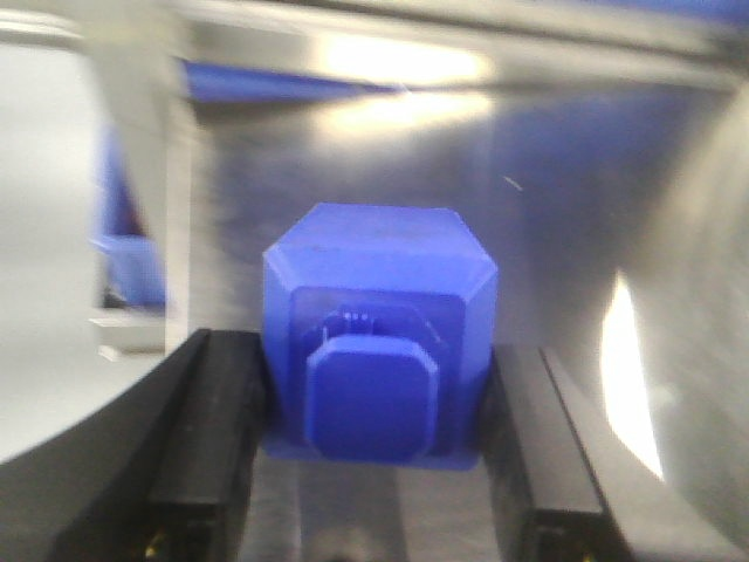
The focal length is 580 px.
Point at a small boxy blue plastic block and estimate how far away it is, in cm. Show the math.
Pixel: (378, 316)
Edges: (264, 330), (490, 340)
Span in pixels = sqrt((490 - 264)^2 + (340 - 330)^2) = 226 px
Actual span: about 4.2 cm
Depth = focal length * actual span / span in pixels = 580 * 4.2 / 226 = 10.8 cm
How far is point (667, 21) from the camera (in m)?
0.605
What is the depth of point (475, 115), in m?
0.524
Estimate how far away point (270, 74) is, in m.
0.497
